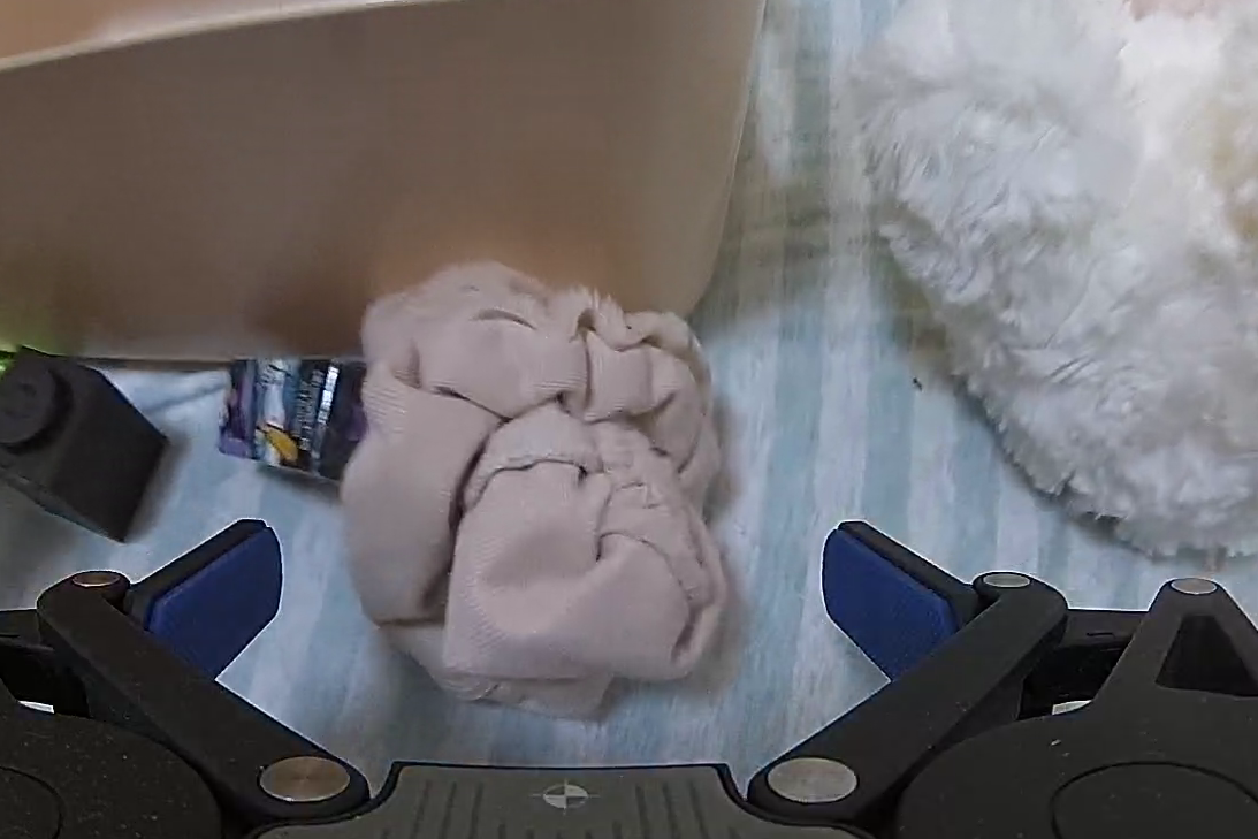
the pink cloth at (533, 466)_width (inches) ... 3
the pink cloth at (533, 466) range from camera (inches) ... 6
